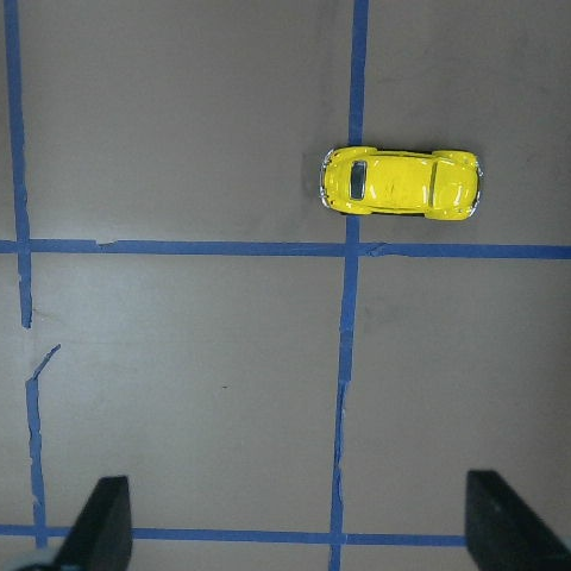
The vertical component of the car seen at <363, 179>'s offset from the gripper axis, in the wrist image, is 11.1 cm up.
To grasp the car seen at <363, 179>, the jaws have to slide right.
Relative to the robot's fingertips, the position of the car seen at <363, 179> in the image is higher.
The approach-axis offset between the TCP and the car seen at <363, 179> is 22.4 cm.
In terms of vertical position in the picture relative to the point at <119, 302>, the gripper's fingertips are further down.
